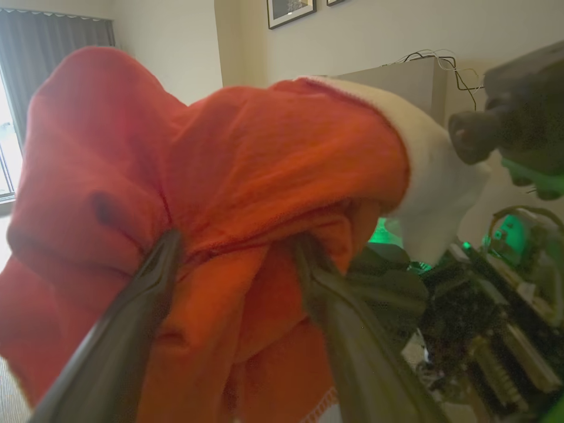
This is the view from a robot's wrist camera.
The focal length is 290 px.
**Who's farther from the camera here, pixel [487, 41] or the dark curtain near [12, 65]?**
The dark curtain near [12, 65]

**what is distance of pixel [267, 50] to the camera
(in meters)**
2.003 m

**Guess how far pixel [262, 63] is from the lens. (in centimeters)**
205.8 cm

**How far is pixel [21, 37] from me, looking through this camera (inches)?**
87.4 in

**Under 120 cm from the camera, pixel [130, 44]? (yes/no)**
No

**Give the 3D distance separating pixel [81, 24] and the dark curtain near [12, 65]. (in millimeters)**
766 mm

